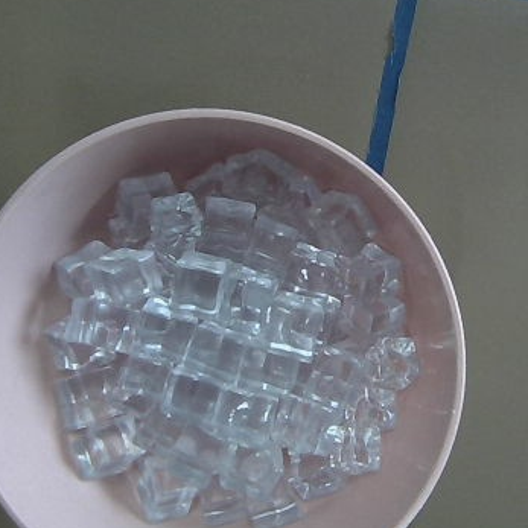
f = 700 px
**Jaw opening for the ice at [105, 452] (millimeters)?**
27

